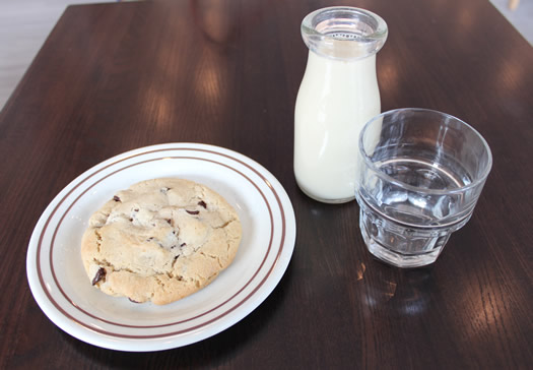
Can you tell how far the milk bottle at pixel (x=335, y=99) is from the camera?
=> 38.3 centimetres or so.
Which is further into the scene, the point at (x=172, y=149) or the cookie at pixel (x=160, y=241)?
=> The point at (x=172, y=149) lies farther out.
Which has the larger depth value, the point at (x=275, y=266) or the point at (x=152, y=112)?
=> I'd go with the point at (x=152, y=112).
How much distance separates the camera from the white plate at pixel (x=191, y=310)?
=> 35.9 centimetres or so.
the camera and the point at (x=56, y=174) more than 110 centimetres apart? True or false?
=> False.
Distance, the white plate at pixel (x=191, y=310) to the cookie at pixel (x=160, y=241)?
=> 4.9 centimetres or so.
